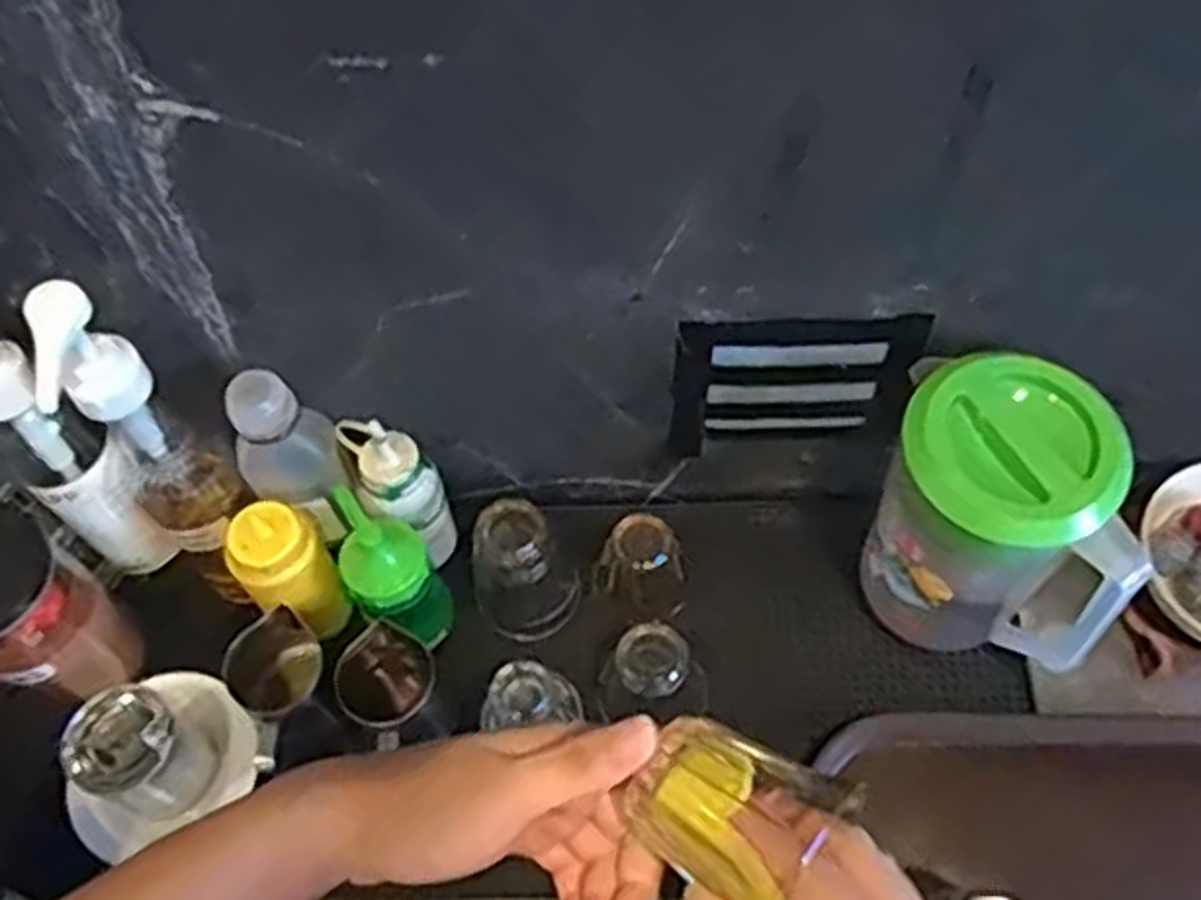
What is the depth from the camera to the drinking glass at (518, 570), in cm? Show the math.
Opposite edges: (523, 498), (523, 642)
Real size across the line of sight: about 10.9 cm
Size in pixels = 642 - 498 = 144 px
Focal length: about 1090 px
Distance = focal length * real size / size in pixels = 1090 * 10.9 / 144 = 82.5 cm
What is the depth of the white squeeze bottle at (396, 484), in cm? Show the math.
Opposite edges: (340, 420), (452, 555)
Real size across the line of sight: about 12.8 cm
Size in pixels = sqrt((452 - 340)^2 + (555 - 420)^2) = 175 px
Distance = focal length * real size / size in pixels = 1090 * 12.8 / 175 = 79.7 cm
